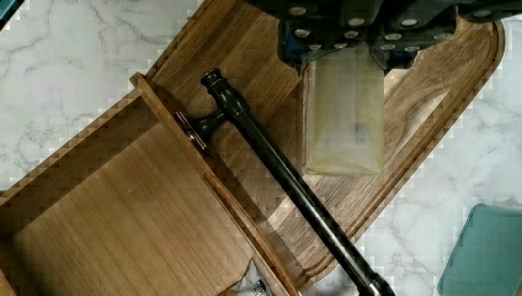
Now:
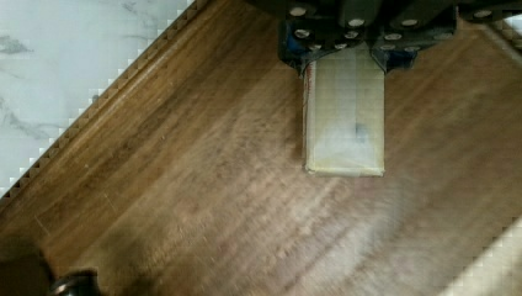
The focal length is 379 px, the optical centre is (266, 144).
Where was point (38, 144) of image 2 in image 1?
[160, 47]
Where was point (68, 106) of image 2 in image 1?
[174, 25]
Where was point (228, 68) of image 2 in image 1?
out of view
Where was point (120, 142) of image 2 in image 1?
[209, 34]
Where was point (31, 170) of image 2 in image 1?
[162, 57]
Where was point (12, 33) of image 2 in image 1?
out of view
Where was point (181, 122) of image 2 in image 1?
[241, 19]
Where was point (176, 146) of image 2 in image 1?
[240, 31]
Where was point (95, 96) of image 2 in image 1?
[189, 17]
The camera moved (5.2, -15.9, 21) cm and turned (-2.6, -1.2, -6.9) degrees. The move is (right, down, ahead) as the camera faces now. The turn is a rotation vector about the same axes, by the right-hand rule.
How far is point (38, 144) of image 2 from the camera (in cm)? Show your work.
Same point in image 1: (160, 47)
Lens distortion: small
With the camera's turn undone = (160, 47) rotated by (2.6, 1.2, 6.9) degrees = (181, 17)
Shift in x = 181 − 38 = 143 px
Pixels from centre = 181 − 266 = -85 px
Depth = (focal length × move right − pixels from centre × move ahead) / shift = (379 × 5.2 − (-85) × 21) / 143 = (1970.8 − (-1785)) / 143 = 3755.8 / 143 = 26.3 cm
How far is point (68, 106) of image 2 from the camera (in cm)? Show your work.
Same point in image 1: (174, 25)
Lens distortion: small
With the camera's turn undone = (174, 25) rotated by (2.6, 1.2, 6.9) degrees = (197, -3)
Shift in x = 197 − 68 = 129 px
Pixels from centre = 197 − 266 = -69 px
Depth = (focal length × move right − pixels from centre × move ahead) / shift = (379 × 5.2 − (-69) × 21) / 129 = (1970.8 − (-1449)) / 129 = 3419.8 / 129 = 26.5 cm
